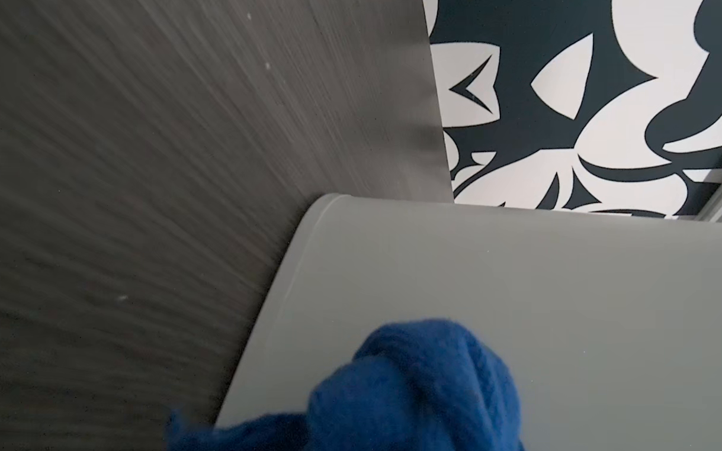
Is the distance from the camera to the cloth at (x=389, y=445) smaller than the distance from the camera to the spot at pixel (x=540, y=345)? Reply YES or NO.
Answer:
YES.
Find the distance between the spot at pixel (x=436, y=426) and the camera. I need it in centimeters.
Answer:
6.8 centimeters.
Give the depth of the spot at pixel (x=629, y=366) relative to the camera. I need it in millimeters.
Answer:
111 millimeters.
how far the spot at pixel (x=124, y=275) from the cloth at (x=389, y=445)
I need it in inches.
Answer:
2.7 inches.
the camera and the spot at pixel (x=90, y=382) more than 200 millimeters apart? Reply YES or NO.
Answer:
NO.
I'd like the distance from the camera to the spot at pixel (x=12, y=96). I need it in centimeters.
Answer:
7.7 centimeters.
